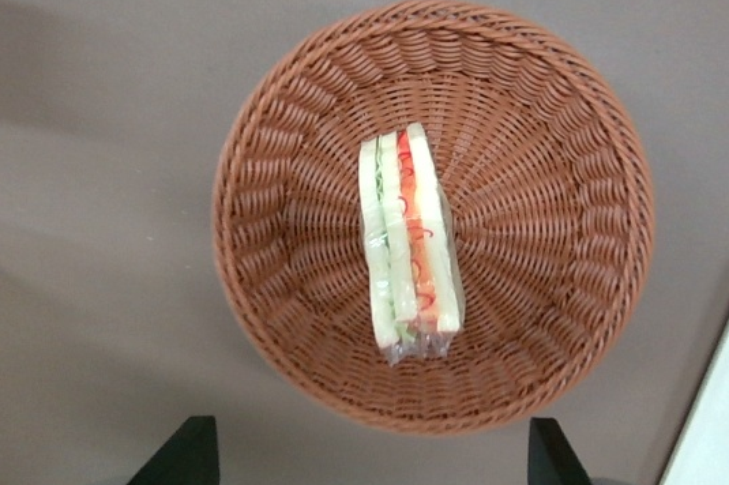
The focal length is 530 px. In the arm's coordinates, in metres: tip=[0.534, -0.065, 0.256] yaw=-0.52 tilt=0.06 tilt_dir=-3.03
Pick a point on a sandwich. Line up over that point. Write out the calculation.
Sandwich: pixel (410, 244)
Where the gripper would land: (404, 304)
Error right in the image: about 0.003 m
Error up in the image: about 0.029 m
Image right, in the arm's axes = (cos(yaw), sin(yaw)) = (cos(-0.52), sin(-0.52)) = (0.868, -0.497)
Image up, in the arm's axes = (-sin(yaw), cos(yaw)) = (0.497, 0.868)
Move = error right * image right + error up * image up = 0.003 * (0.868, -0.497) + 0.029 * (0.497, 0.868) = (0.017, 0.024) m
New position = tip + move = (0.534, -0.065) + (0.017, 0.024) = (0.551, -0.041) m
Distance to move = sqrt(0.017^2 + 0.024^2) = 0.029 m
Lined up before moving (within 0.02 m)? 0.029 >= 0.02, so no
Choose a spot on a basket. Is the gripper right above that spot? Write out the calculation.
Basket: pixel (551, 113)
Where the gripper would land: (404, 304)
Error right in the image: about 0.097 m
Error up in the image: about 0.106 m
Image right, in the arm's axes = (cos(yaw), sin(yaw)) = (cos(-0.52), sin(-0.52)) = (0.868, -0.497)
Image up, in the arm's axes = (-sin(yaw), cos(yaw)) = (0.497, 0.868)
Move = error right * image right + error up * image up = 0.097 * (0.868, -0.497) + 0.106 * (0.497, 0.868) = (0.137, 0.044) m
New position = tip + move = (0.534, -0.065) + (0.137, 0.044) = (0.671, -0.021) m
Distance to move = sqrt(0.137^2 + 0.044^2) = 0.144 m
Lined up (within 0.02 m)? 0.144 >= 0.02, so no
